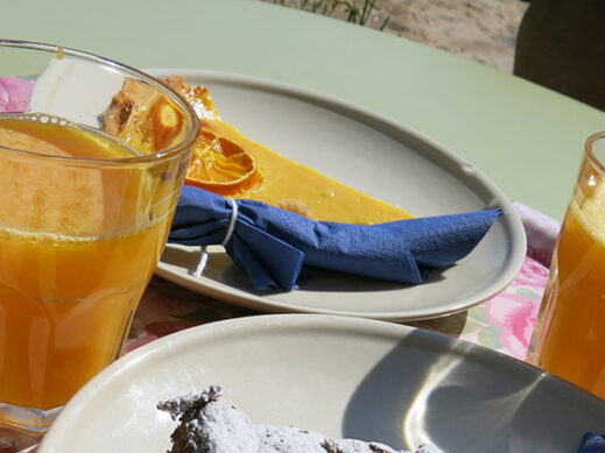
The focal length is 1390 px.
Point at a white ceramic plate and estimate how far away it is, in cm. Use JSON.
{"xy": [375, 176], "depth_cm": 51.0}
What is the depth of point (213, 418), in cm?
33.8
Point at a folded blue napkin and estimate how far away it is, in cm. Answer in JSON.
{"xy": [303, 239], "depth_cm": 42.4}
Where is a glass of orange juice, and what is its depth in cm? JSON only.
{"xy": [28, 216], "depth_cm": 34.1}
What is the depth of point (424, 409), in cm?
39.3
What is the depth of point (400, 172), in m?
0.512
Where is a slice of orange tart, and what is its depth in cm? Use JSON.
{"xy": [240, 160], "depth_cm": 48.2}
